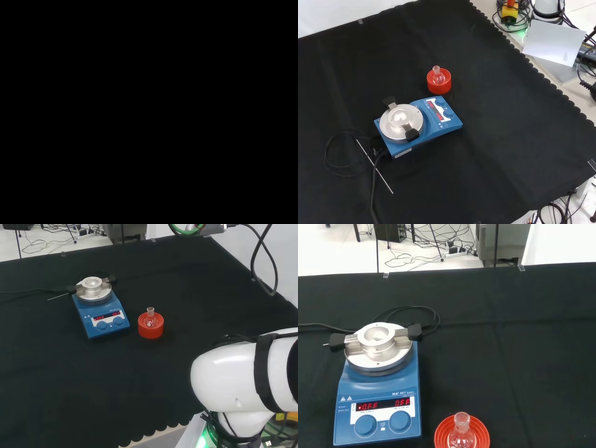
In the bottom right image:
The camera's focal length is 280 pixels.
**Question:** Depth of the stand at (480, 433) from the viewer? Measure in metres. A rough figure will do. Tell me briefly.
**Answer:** Estimated at 0.5 metres.

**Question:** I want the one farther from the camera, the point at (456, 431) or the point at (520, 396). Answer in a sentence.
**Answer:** The point at (520, 396) is the more distant one.

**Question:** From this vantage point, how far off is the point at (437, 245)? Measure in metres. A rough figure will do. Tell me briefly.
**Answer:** Around 2.9 metres.

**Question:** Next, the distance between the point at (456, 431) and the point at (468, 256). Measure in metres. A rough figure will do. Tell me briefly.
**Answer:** About 2.5 metres, straight-line.

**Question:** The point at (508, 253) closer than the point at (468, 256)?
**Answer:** Yes

